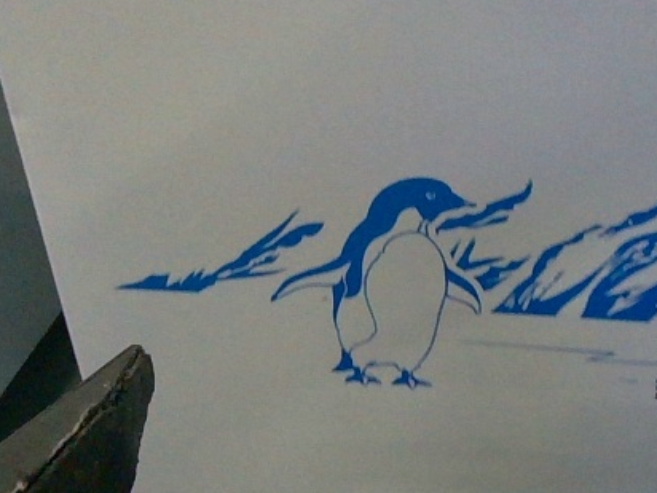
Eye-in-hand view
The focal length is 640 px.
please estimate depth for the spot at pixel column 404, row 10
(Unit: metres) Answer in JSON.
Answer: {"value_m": 0.224}
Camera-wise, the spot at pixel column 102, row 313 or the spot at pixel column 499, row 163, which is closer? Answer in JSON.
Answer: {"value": "spot at pixel column 499, row 163"}
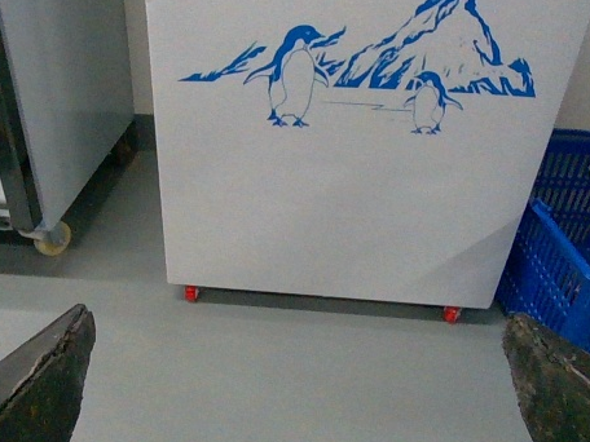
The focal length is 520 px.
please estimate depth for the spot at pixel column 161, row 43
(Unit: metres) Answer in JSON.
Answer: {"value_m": 0.636}
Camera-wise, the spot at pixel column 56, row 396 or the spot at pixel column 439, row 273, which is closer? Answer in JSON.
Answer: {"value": "spot at pixel column 56, row 396"}
